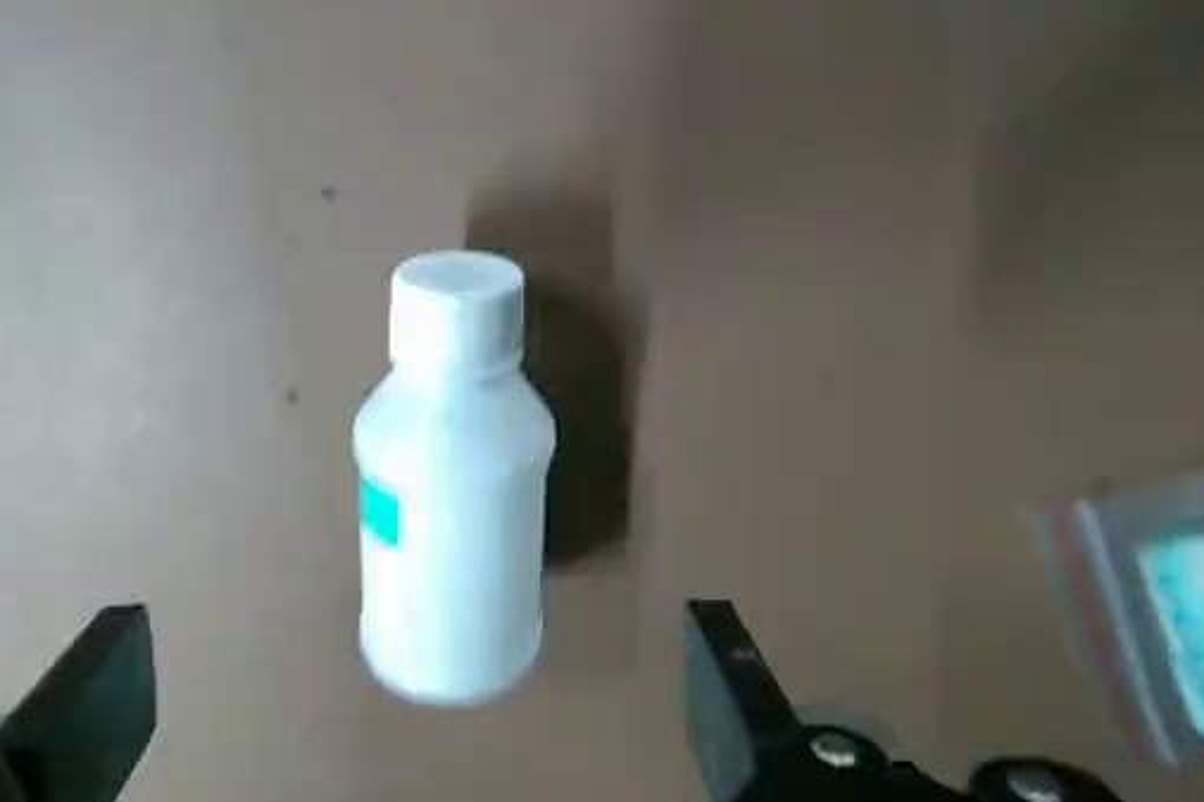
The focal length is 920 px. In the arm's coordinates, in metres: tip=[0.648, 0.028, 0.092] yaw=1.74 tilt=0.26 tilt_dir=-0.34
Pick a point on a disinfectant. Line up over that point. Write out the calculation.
Disinfectant: at (455, 536)
Where the gripper would land: (462, 480)
Offset right in the picture ≈ -0.001 m
Offset up in the picture ≈ -0.014 m
Picture right, in the arm's axes = (cos(yaw), sin(yaw)) = (cos(1.74), sin(1.74)) = (-0.168, 0.986)
Picture up, in the arm's axes = (-sin(yaw), cos(yaw)) = (-0.986, -0.168)
Move = offset right × picture right + offset up × picture up = -0.001 × (-0.168, 0.986) + (-0.014) × (-0.986, -0.168) = (0.014, 0.001) m
Goal = tip + move = (0.648, 0.028) + (0.014, 0.001) = (0.662, 0.029) m
Distance to move = √(0.014² + 0.001²) = 0.014 m
Lined up to begin with (within 0.02 m)? 0.014 < 0.02, so yes
